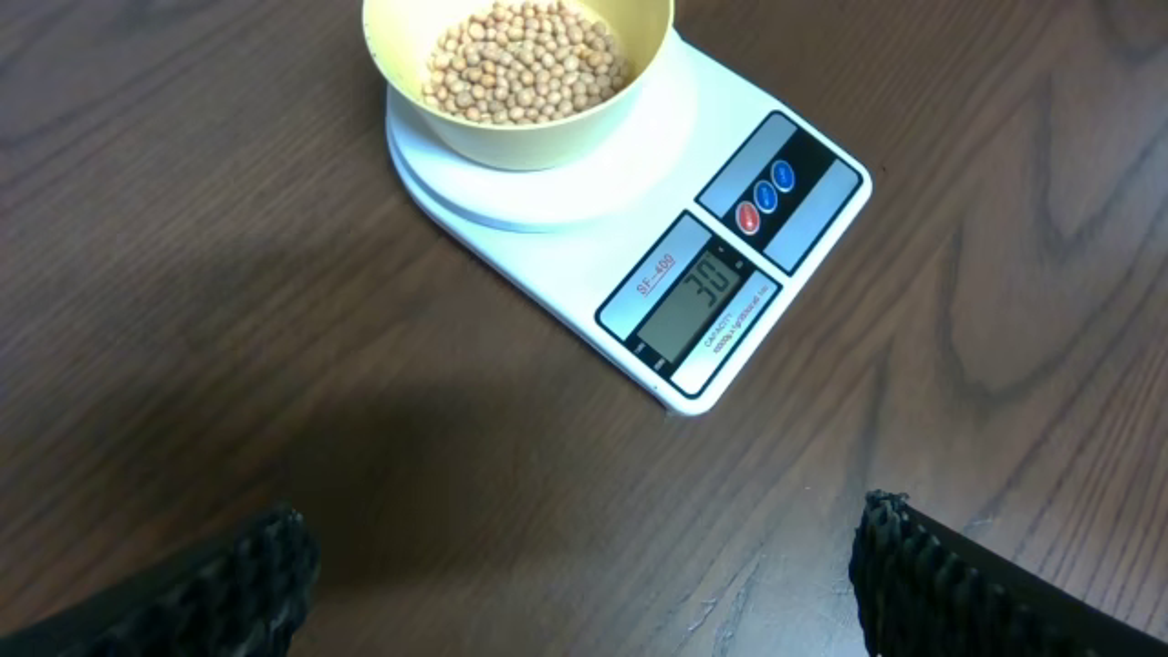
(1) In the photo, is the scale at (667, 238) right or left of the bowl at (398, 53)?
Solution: Right
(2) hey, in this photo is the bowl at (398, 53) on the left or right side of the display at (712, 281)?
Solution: Left
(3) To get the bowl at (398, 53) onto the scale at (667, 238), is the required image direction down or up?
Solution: Down
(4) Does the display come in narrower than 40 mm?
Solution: Yes
